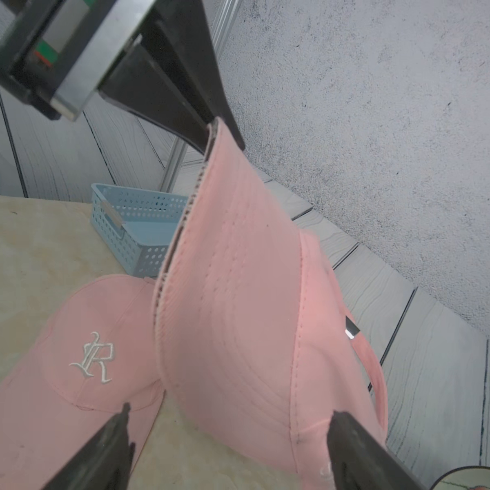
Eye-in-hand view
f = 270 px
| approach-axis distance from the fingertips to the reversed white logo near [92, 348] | 162mm |
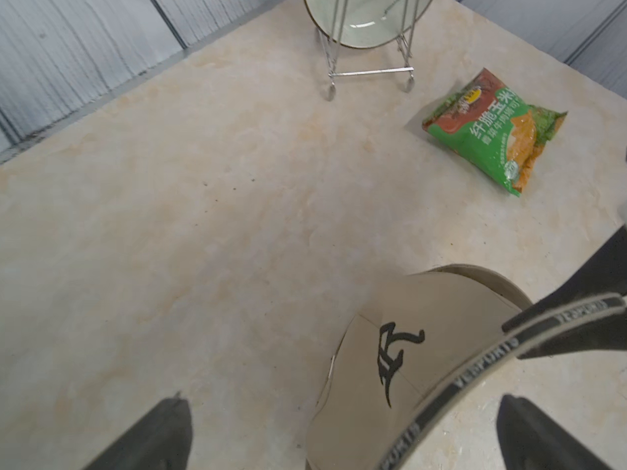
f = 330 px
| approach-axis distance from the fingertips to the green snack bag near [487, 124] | 328mm |
